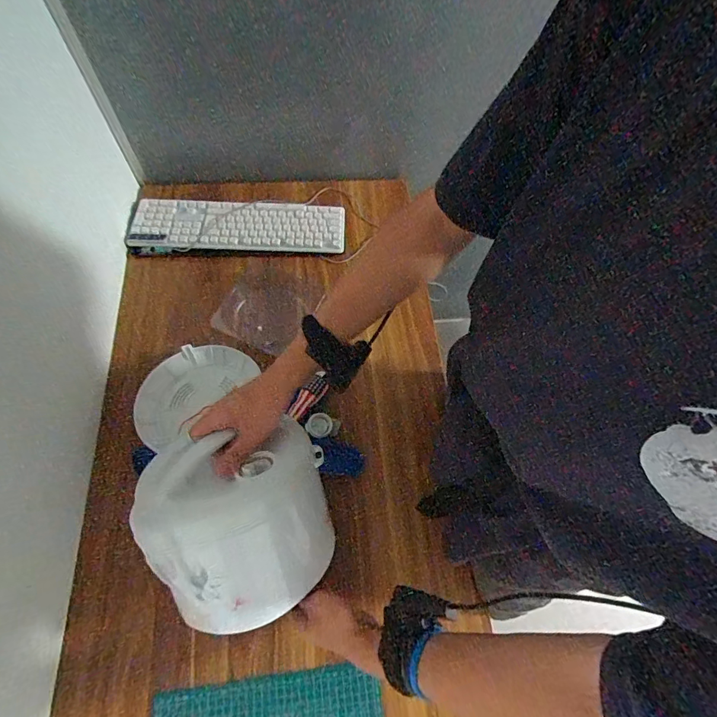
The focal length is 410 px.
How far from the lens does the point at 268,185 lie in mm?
961

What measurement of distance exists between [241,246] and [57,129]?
1.312ft

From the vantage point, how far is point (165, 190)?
3.316ft

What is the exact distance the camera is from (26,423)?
0.740m

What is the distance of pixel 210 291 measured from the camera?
0.839m

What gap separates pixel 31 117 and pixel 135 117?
17.5cm

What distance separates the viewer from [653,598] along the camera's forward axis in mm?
287

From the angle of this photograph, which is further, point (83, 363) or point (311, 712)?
point (83, 363)

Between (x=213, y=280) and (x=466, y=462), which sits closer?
(x=466, y=462)

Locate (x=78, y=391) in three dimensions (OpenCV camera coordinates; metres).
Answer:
(-0.532, 0.064, 0.787)

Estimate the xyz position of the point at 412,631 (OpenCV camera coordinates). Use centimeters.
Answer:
(5.7, 28.8, 43.7)

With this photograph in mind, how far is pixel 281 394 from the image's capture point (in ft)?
1.680

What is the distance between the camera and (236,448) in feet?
1.572

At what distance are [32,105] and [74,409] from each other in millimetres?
549

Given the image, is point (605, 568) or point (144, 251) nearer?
point (605, 568)

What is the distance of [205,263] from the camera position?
2.781ft

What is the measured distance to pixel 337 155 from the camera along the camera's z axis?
0.874 metres

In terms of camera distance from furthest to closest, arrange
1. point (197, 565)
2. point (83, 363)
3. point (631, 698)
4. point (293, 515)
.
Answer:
point (83, 363)
point (293, 515)
point (197, 565)
point (631, 698)

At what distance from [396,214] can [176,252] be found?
47.8cm

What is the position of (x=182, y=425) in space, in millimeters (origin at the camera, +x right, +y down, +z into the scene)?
(-294, 112, 693)

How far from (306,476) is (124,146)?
0.807 meters

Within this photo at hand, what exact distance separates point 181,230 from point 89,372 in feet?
1.115

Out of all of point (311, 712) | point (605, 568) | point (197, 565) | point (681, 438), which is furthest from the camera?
point (311, 712)
